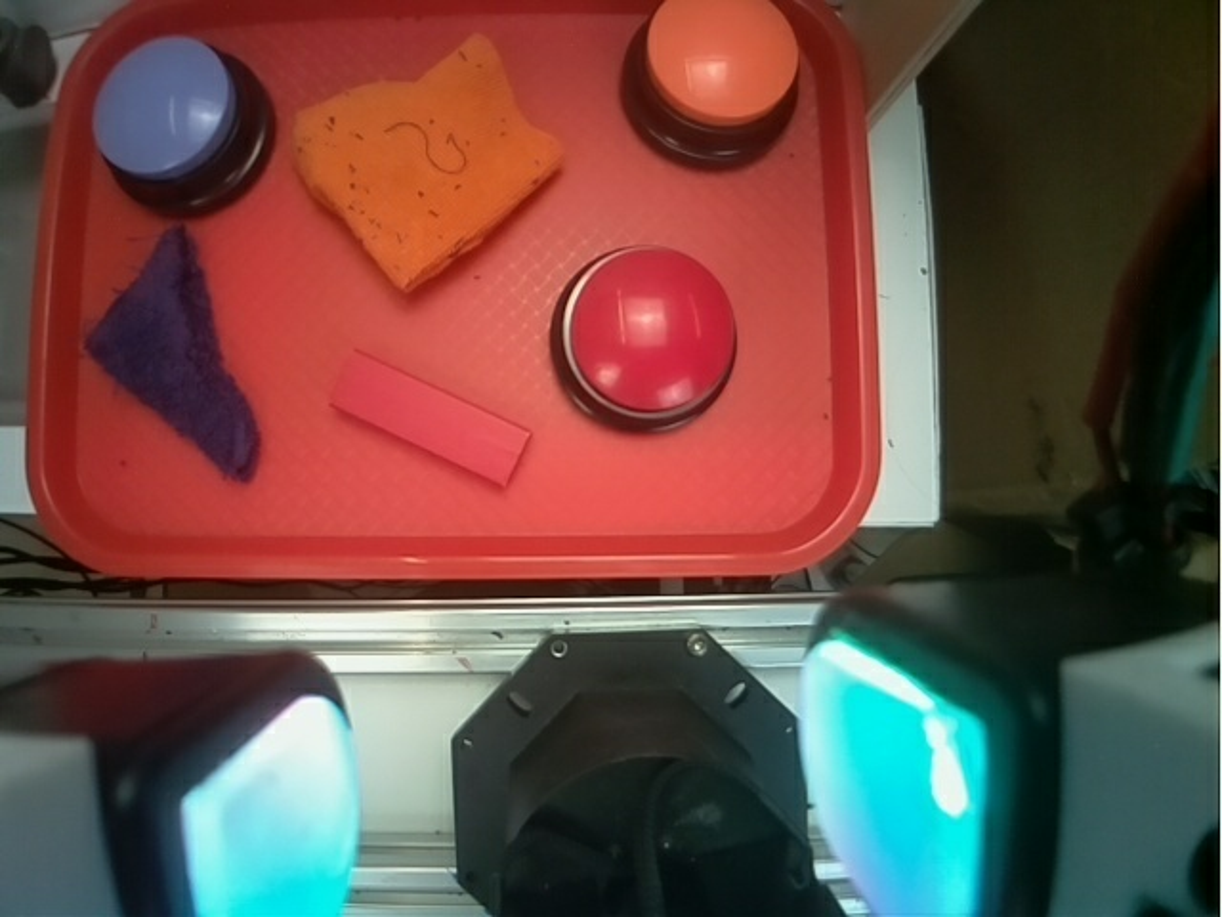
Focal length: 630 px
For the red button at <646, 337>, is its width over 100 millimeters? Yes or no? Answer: No.
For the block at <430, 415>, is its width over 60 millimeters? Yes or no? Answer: No.
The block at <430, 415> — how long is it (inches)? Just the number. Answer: 3.4
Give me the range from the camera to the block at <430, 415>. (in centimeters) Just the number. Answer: 27.2
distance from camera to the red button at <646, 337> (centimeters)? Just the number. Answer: 25.9
